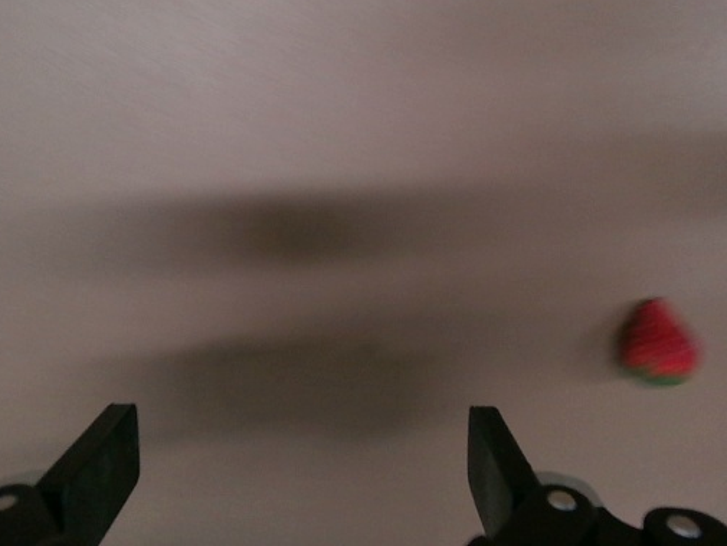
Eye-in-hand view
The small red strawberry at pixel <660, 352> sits 7.1 in from the gripper's fingertips.
